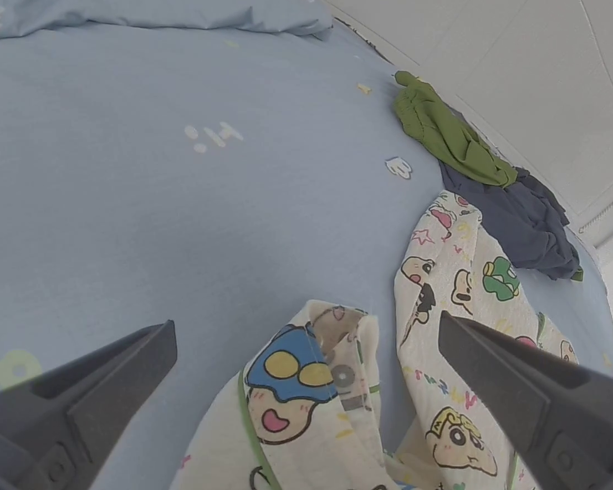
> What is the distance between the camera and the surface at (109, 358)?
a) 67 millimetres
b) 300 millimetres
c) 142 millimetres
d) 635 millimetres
a) 67 millimetres
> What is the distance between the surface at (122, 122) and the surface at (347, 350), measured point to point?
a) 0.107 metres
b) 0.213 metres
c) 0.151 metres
b) 0.213 metres
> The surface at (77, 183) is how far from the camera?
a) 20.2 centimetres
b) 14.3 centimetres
b) 14.3 centimetres
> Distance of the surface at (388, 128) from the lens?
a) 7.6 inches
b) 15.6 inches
b) 15.6 inches
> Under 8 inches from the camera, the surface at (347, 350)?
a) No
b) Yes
b) Yes
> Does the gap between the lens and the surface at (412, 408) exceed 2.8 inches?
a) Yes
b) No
a) Yes
